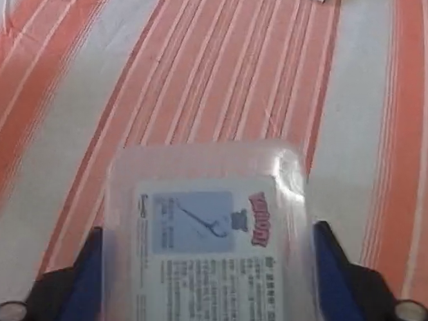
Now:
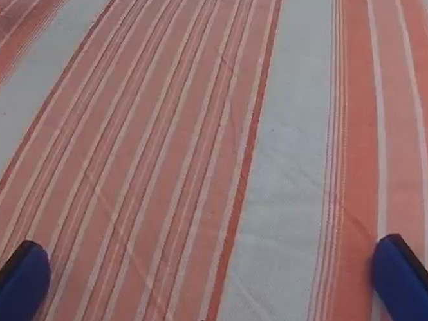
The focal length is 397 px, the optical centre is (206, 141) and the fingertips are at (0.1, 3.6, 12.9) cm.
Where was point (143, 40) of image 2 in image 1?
[188, 82]
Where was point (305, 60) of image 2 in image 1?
[357, 121]
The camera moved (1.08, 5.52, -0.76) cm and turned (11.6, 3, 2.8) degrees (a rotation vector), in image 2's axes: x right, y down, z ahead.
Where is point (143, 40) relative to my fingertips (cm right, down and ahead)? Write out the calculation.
Same point in image 1: (188, 82)
Lens distortion: small
Without the rotation = (188, 82) rotated by (-11.6, -3, -2.8) degrees = (166, 164)
Parallax in y = 164 - 40 = 124 px
Pixels from centre = 164 - 141 = 23 px
Depth = (focal length · move down - pixels from centre · move ahead) / parallax = (397 · 5.52 - 23 · (-0.76)) / 124 = (2191.44 - (-17.48)) / 124 = 2208.92 / 124 = 17.8 cm
Right of the camera = (x - centre x) · depth / focal length = (143 - 206) · 17.8 / 397 = -2.8 cm
Down from the camera = (y - centre y) · depth / focal length = (40 - 141) · 17.8 / 397 = -4.5 cm
From the fingertips = (right, down, depth) - fingertips = (-2.8, -4.5, 17.8) - (0.1, 3.6, 12.9) = (-2.9, -8.1, 4.9) cm
Would the fingertips close on that exact spot? no
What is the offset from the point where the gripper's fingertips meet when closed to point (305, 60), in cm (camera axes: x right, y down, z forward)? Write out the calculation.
Same point in image 1: (357, 121)
Lens distortion: small
Without the rotation = (357, 121) rotated by (-11.6, -3, -2.8) degrees = (336, 195)
Parallax in y = 195 - 60 = 135 px
Pixels from centre = 195 - 141 = 54 px
Depth = (focal length · move down - pixels from centre · move ahead) / parallax = (397 · 5.52 - 54 · (-0.76)) / 135 = (2191.44 - (-41.04)) / 135 = 2232.48 / 135 = 16.5 cm
Right of the camera ≈ 4.3 cm
Down from the camera ≈ -3.5 cm
From the fingertips = (right, down, depth) - fingertips = (4.3, -3.5, 16.5) - (0.1, 3.6, 12.9) = (4.2, -7.1, 3.6) cm
Would the fingertips close on that exact spot? no
